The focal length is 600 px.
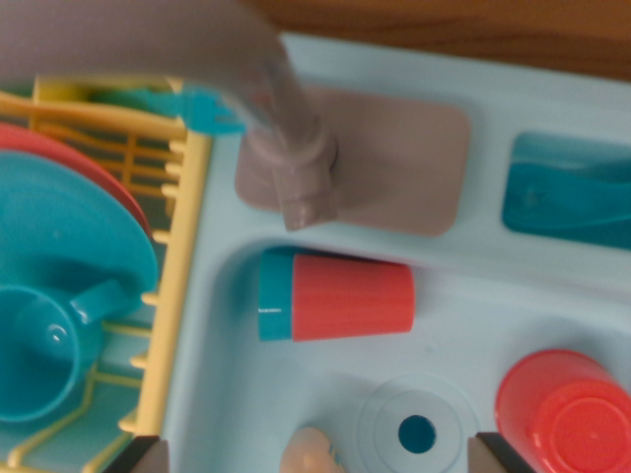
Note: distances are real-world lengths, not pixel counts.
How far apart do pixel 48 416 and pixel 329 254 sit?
14.7cm

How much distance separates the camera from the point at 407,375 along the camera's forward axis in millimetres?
295

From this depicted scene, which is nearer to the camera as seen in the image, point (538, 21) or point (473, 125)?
point (473, 125)

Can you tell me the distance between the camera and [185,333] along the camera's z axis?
9.34 inches

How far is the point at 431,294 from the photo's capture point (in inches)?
11.57

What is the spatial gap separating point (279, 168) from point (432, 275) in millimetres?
130

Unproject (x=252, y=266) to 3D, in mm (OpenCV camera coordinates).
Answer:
(-30, 11, 274)

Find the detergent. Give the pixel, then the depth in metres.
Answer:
[335, 296], 0.263 metres

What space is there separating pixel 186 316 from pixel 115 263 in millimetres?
59

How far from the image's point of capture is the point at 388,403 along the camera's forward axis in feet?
0.970

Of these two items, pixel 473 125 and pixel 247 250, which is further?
pixel 247 250

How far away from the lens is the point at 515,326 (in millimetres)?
291

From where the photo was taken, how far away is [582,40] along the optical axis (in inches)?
13.16

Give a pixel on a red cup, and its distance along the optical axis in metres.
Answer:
(564,414), 0.247 metres

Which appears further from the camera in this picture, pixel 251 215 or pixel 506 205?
pixel 506 205

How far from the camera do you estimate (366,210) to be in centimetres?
22.3

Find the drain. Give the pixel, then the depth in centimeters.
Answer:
[416, 432], 29.5 centimeters

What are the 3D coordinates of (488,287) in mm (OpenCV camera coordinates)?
(82, 21, 291)

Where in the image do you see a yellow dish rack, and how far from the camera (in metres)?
(182, 256), 0.234 metres

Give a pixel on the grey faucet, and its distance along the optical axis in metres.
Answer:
(291, 148), 0.177 metres

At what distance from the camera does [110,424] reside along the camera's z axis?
281mm

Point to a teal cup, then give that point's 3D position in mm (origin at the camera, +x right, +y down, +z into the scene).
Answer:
(44,350), at (-134, 53, 299)

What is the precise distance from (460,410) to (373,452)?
47mm
